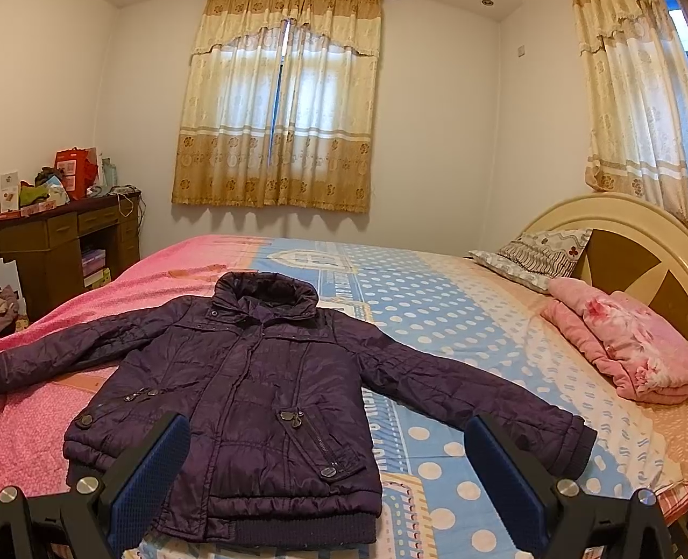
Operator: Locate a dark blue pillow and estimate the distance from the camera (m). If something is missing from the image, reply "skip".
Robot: skip
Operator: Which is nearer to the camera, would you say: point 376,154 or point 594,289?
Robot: Point 594,289
